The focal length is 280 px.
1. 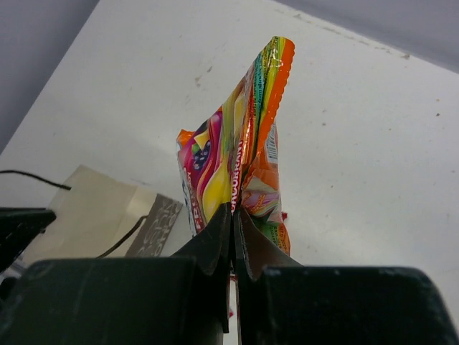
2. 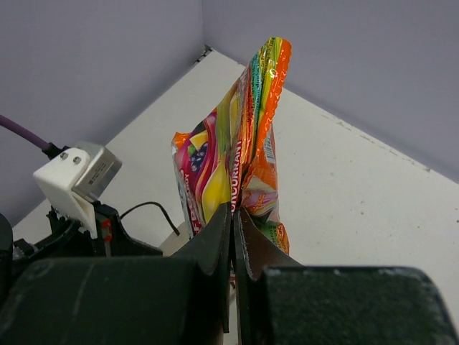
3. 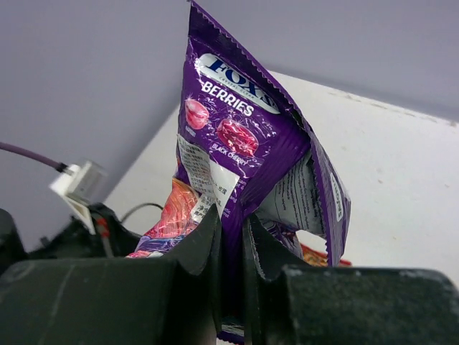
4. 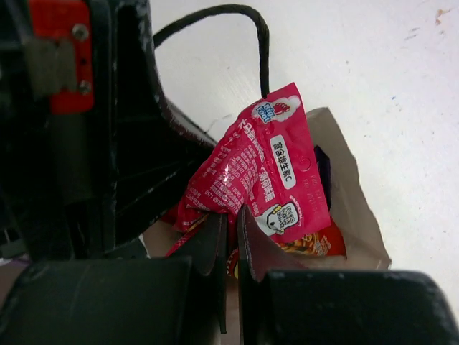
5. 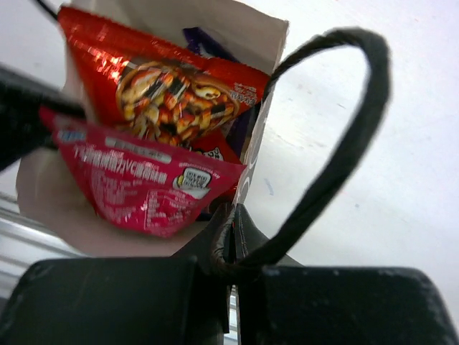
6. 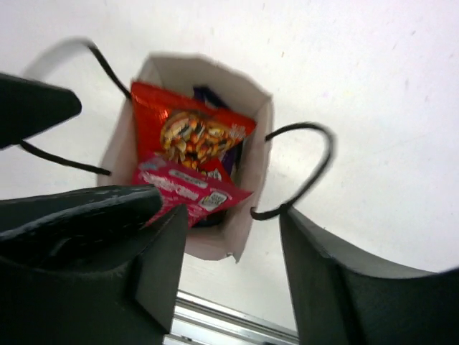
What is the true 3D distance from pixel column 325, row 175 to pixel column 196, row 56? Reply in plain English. In the real scene, pixel column 325, row 175 and pixel column 196, row 56 are separated by 263 mm, point to point.
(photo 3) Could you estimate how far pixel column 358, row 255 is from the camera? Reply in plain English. In camera coordinates, pixel column 358, row 255 has a depth of 546 mm.
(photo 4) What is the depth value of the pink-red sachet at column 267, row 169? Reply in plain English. The camera is separated from the pink-red sachet at column 267, row 169 by 143 mm.
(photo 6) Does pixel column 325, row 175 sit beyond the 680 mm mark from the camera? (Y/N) N
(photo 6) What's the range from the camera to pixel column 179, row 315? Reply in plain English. The image puts pixel column 179, row 315 at a depth of 410 mm.
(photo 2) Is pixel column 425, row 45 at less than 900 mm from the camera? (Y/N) Y
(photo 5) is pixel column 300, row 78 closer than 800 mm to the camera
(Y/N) Y
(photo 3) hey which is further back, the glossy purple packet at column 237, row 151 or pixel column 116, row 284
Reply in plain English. Of the pair the glossy purple packet at column 237, row 151 and pixel column 116, row 284, the one farther out is the glossy purple packet at column 237, row 151.
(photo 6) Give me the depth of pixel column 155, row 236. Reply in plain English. The camera is separated from pixel column 155, row 236 by 97 mm.
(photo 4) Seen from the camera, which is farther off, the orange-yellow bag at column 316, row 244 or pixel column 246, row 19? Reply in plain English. Between pixel column 246, row 19 and the orange-yellow bag at column 316, row 244, the one that lies farther from the camera is pixel column 246, row 19.
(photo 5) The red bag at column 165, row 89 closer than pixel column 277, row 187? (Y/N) Y
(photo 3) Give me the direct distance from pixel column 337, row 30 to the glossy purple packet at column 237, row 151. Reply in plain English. Pixel column 337, row 30 and the glossy purple packet at column 237, row 151 sit about 621 mm from each other.
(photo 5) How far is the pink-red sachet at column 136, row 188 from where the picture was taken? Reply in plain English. Seen from the camera, the pink-red sachet at column 136, row 188 lies at a depth of 142 mm.
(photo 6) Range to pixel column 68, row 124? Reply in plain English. The range from the camera to pixel column 68, row 124 is 393 mm.
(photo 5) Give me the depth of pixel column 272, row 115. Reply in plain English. The z-distance from the camera to pixel column 272, row 115 is 361 mm.
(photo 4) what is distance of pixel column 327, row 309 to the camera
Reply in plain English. By my estimate, pixel column 327, row 309 is 30 mm from the camera.
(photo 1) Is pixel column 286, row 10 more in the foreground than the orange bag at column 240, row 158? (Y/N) N
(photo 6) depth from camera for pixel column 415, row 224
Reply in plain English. Along the camera's viewing axis, pixel column 415, row 224 is 454 mm out.
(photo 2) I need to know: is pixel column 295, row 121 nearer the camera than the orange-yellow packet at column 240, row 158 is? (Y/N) N
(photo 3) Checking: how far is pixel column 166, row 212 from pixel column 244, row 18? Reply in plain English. As the crow flies, pixel column 166, row 212 to pixel column 244, row 18 is 700 mm.
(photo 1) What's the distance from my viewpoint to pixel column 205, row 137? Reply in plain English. Measured from the camera, pixel column 205, row 137 is 190 mm away.
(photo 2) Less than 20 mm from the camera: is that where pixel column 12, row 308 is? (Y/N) N
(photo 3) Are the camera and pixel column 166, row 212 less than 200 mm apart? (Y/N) Y
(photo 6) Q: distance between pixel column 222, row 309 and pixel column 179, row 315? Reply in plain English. The straight-line distance between pixel column 222, row 309 and pixel column 179, row 315 is 65 mm.
